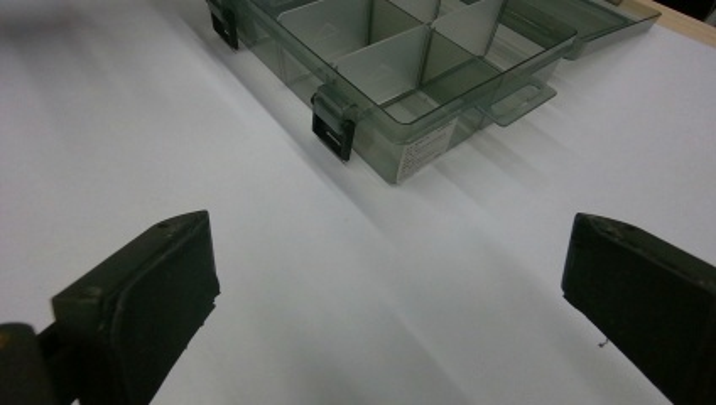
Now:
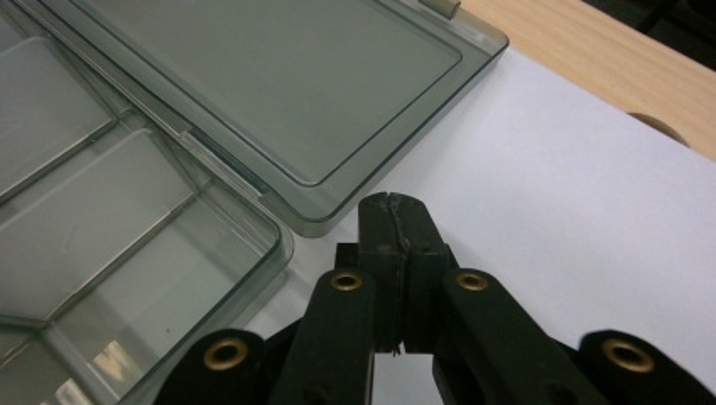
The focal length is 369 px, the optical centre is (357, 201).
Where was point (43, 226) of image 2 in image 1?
[461, 20]
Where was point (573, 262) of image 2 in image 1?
[711, 117]
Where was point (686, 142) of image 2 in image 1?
out of view
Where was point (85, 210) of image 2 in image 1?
[469, 23]
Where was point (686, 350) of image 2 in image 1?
out of view
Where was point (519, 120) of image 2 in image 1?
[666, 55]
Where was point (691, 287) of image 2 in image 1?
out of view
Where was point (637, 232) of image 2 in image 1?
out of view
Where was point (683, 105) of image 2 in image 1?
out of view
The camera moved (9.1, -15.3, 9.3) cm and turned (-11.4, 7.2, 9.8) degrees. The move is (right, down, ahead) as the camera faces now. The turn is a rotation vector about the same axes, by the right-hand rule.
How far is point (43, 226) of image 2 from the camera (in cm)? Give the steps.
Same point in image 1: (461, 20)
Lens distortion: small
With the camera's turn undone = (461, 20) rotated by (11.4, -7.2, -9.8) degrees = (381, -90)
Shift in x = 381 - 43 = 338 px
Pixels from centre = 381 - 357 = 24 px
Depth = (focal length * move right - pixels from centre * move ahead) / shift = (369 * 9.1 - 24 * 9.3) / 338 = (3357.9 - 223.2) / 338 = 3134.7 / 338 = 9.3 cm
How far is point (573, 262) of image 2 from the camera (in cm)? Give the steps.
Same point in image 1: (711, 117)
Lens distortion: small
With the camera's turn undone = (711, 117) rotated by (11.4, -7.2, -9.8) degrees = (630, -7)
Shift in y = -7 - 262 = -269 px
Pixels from centre = -7 - 201 = -208 px
Depth = (focal length * move down - pixels from centre * move ahead) / shift = (369 * (-15.3) - (-208) * 9.3) / (-269) = (-5645.7 - (-1934.4)) / (-269) = -3711.3 / (-269) = 13.8 cm
